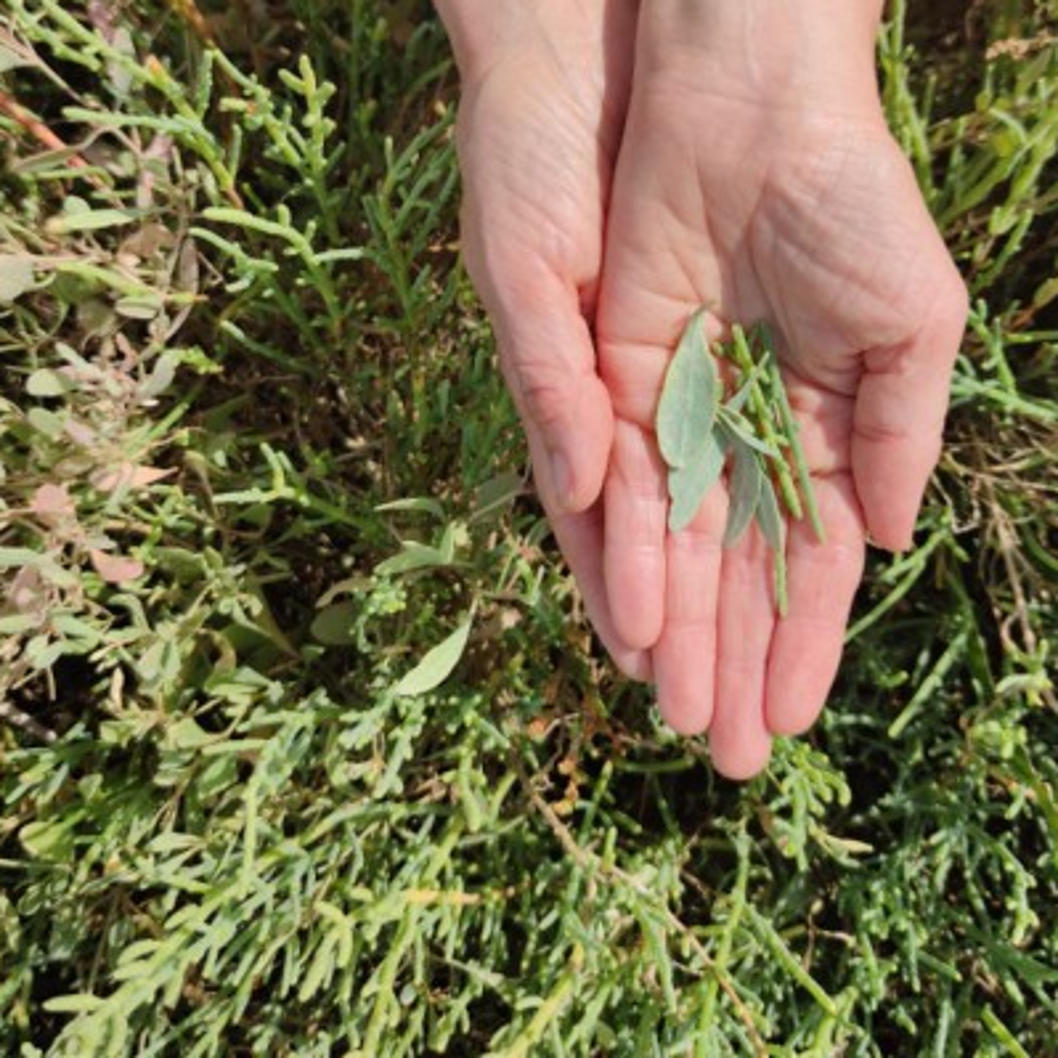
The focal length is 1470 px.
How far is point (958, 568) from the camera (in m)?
0.439
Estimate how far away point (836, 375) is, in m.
0.369
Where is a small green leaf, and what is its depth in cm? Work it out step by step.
Pixel: (688, 399)
Opposite edges: (677, 468), (701, 308)
Apparent size = √((701 − 677)² + (468 − 308)²) = 162 px
Physical size ≈ 3.9 cm
Depth = focal length × physical size ÷ apparent size = 1470 × 3.9 ÷ 162 = 35.4 cm
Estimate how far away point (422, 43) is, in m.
0.418
